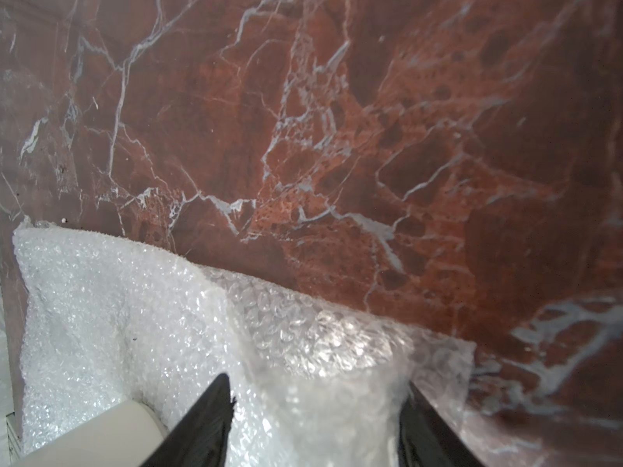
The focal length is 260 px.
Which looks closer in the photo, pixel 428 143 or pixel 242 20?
pixel 428 143

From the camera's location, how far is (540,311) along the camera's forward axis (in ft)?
0.267

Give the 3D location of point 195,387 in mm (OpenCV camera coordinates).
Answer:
(-74, 92, 167)

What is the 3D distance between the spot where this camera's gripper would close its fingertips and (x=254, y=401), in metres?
0.066

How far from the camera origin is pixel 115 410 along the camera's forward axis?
0.634 feet

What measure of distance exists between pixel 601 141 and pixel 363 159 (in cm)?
6.7

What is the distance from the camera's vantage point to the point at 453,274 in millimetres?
93

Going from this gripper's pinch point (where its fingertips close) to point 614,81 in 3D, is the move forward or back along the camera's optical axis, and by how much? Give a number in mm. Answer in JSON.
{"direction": "back", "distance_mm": 25}

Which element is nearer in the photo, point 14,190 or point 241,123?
point 241,123

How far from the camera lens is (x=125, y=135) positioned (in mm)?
196

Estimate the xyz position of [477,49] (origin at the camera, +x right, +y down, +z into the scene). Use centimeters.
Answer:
(5.3, -5.4, 8.4)

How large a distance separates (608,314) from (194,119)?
19.2 centimetres

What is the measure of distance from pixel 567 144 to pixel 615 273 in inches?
1.39

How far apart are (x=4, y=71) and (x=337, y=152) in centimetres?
48.5

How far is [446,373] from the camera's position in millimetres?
96

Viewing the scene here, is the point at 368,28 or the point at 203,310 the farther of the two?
the point at 203,310

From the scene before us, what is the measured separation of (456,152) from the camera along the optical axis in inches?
3.51

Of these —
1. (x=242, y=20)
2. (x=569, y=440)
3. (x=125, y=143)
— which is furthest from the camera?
(x=125, y=143)

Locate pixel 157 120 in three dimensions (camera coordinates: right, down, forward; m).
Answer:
(-0.103, -0.070, 0.174)

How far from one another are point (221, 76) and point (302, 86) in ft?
0.177

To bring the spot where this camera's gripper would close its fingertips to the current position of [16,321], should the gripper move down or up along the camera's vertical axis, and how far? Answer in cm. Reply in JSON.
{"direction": "down", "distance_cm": 8.2}

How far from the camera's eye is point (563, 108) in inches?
2.95

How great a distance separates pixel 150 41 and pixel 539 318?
242 mm

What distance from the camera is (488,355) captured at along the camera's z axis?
0.293ft

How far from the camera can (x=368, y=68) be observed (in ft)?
0.333

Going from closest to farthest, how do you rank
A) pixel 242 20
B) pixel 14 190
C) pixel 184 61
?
pixel 242 20 → pixel 184 61 → pixel 14 190

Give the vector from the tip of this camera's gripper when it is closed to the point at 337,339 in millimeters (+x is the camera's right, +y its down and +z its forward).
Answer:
(11, -8, 20)
